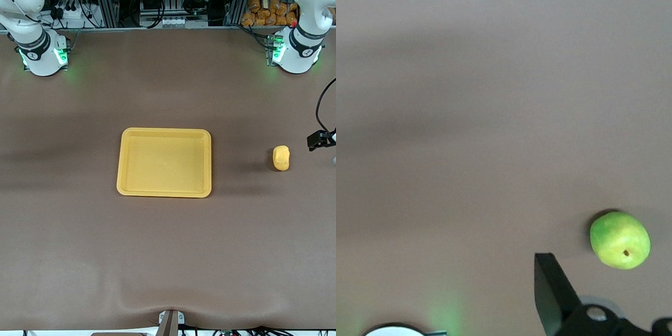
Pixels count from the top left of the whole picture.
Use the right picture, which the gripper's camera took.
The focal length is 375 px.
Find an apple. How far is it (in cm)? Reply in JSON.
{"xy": [620, 240], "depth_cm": 53.5}
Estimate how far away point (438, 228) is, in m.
0.601
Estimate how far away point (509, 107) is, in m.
0.529
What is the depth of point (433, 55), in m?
0.502
